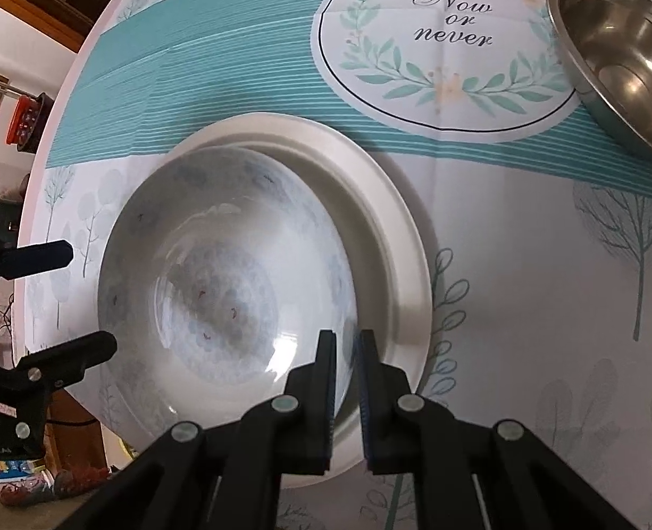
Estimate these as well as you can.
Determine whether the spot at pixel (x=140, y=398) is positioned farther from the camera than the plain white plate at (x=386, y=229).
yes
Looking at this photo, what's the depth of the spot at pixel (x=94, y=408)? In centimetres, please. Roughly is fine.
Around 24cm.
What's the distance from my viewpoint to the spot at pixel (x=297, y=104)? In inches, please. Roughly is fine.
7in, roughly.
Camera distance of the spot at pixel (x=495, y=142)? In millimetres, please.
The camera is 152mm from the spot at pixel (x=495, y=142).
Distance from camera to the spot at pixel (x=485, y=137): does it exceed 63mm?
yes
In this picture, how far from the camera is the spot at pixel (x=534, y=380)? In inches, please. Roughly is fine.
That's 5in.
